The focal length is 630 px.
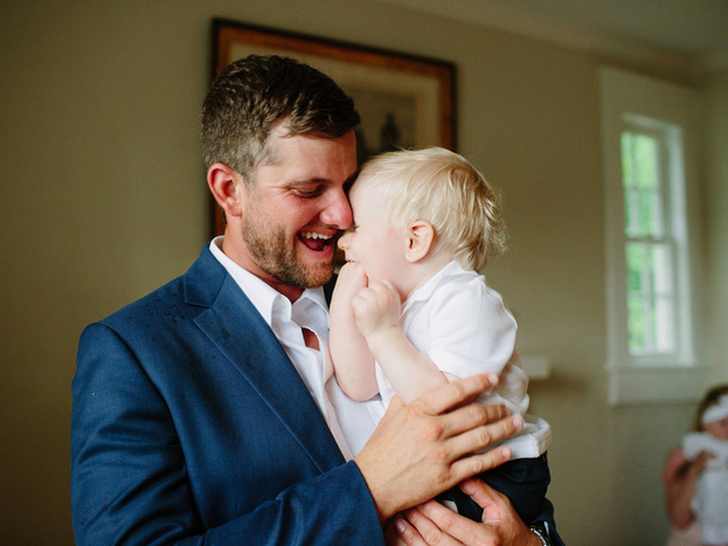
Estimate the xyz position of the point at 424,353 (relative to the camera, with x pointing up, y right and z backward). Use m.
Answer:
(-0.17, 0.13, -1.34)

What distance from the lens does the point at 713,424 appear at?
3.94 meters

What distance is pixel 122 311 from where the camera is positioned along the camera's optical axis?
1.25 meters

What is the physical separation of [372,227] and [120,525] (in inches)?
31.0

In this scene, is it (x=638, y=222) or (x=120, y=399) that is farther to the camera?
(x=638, y=222)

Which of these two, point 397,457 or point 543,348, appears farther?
point 543,348

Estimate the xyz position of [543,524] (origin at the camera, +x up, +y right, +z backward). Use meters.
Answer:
(-0.54, 0.39, -1.35)

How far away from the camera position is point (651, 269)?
4.48m

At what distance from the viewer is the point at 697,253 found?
4554 mm

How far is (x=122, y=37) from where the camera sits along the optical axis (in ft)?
9.31

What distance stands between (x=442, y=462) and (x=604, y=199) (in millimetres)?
3511

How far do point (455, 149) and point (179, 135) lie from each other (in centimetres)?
155

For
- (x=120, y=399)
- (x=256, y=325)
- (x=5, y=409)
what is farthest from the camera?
(x=5, y=409)

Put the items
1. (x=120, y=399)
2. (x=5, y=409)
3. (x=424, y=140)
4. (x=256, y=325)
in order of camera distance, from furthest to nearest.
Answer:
(x=424, y=140) > (x=5, y=409) > (x=256, y=325) > (x=120, y=399)

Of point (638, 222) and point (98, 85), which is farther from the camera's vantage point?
point (638, 222)

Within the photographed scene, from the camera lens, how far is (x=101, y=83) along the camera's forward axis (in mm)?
2782

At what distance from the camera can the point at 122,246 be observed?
110 inches

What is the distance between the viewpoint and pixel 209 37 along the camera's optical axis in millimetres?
3033

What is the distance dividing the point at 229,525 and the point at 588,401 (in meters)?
3.43

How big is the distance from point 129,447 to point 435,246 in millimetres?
760

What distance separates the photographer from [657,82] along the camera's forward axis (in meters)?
4.46

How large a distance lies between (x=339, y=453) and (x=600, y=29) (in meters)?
3.93

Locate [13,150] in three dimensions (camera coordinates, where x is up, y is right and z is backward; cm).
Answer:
(51, -145, -260)
